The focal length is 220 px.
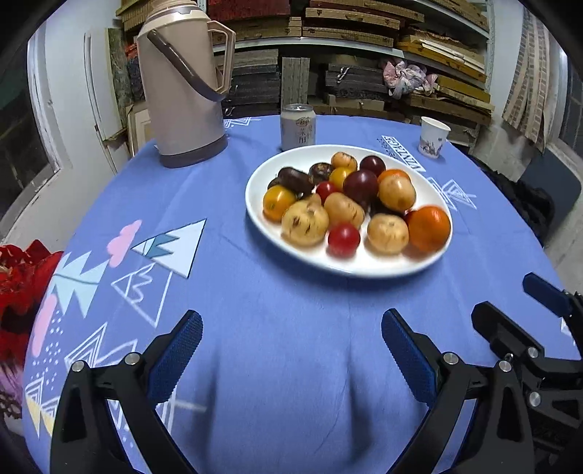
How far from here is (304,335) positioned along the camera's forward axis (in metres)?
0.178

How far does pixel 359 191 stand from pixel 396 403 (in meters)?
0.211

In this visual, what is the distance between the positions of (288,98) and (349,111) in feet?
1.245

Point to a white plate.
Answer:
(370, 264)

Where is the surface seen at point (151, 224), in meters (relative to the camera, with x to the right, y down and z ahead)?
(-0.200, -0.034, 0.273)

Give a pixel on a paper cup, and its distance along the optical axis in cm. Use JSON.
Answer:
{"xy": [434, 137], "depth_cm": 37.7}

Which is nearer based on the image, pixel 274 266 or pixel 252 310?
pixel 252 310

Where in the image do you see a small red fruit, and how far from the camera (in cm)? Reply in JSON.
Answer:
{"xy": [343, 240], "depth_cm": 20.9}

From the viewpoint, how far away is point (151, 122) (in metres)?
0.331

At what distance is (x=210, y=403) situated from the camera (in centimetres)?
13.7

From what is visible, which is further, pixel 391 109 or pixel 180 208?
pixel 391 109

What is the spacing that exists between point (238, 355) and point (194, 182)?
29.2 centimetres

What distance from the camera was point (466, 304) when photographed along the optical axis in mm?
185

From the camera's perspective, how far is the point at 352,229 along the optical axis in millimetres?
212

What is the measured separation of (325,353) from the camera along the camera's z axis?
16.7cm

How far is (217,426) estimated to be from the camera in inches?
4.87

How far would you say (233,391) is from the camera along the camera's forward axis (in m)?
0.145

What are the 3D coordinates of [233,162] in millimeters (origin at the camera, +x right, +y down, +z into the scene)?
(-109, -156, 378)

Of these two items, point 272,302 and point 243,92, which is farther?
point 243,92

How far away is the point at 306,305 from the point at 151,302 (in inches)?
6.28

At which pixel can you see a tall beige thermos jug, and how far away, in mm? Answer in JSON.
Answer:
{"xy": [182, 91], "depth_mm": 285}
